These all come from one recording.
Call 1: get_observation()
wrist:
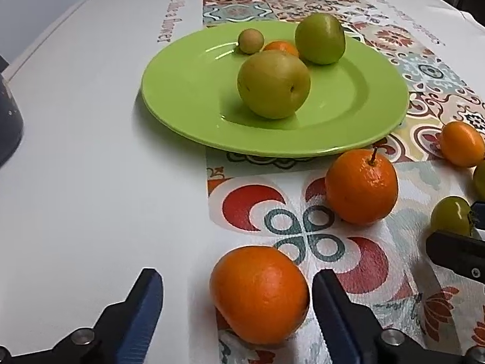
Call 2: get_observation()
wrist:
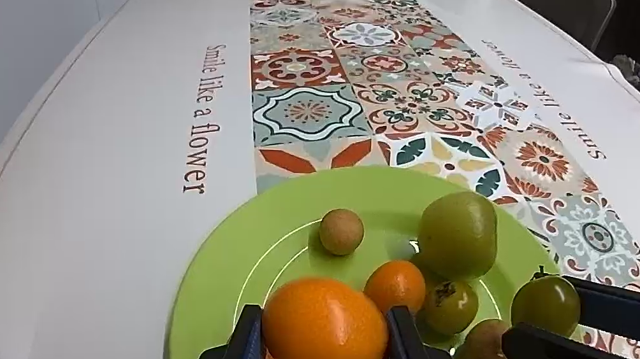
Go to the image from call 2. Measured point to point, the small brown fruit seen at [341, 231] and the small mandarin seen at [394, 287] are 4.8 centimetres apart.
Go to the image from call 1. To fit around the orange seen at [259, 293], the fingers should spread 3.4 centimetres.
